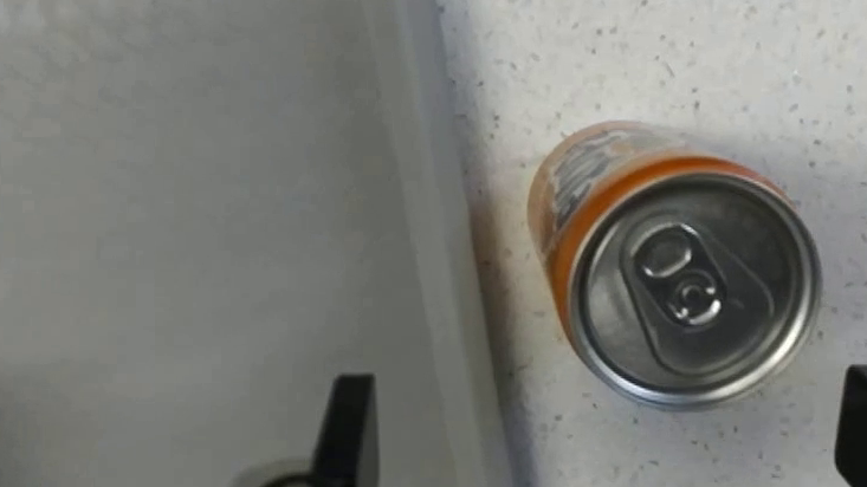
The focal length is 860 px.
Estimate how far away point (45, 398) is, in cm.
30.3
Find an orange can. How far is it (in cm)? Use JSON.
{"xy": [672, 238], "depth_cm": 18.1}
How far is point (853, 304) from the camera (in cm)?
29.2
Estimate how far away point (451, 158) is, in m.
0.262
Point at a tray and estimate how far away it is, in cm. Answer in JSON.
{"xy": [73, 170], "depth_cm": 27.9}
